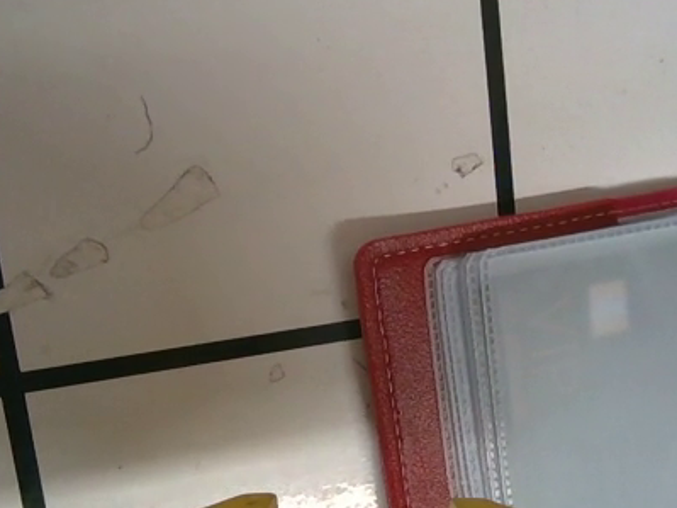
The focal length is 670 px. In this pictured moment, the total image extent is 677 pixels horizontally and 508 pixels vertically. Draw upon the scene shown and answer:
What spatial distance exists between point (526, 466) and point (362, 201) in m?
0.064

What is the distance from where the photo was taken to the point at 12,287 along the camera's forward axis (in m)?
0.120

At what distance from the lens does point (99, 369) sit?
0.408ft

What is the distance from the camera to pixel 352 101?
131mm

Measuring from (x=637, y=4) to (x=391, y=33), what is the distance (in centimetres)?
5.6

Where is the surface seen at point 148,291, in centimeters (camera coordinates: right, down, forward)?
(-3.5, 0.7, 12.5)

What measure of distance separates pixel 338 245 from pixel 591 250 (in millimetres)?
52

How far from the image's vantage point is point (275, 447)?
13.3cm

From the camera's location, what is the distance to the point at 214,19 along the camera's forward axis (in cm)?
12.5

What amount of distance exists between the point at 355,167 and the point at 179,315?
1.74 inches

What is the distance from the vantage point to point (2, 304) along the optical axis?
120 millimetres

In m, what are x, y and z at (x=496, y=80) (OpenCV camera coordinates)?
(0.032, -0.035, 0.137)

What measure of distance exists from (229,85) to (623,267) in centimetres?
8.6

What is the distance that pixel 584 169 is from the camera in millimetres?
143

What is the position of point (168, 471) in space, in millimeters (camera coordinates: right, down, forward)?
(-33, 42, 128)

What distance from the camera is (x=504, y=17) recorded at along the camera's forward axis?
0.449ft

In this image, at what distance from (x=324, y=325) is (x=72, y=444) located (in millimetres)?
52

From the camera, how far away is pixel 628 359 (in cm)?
13.9
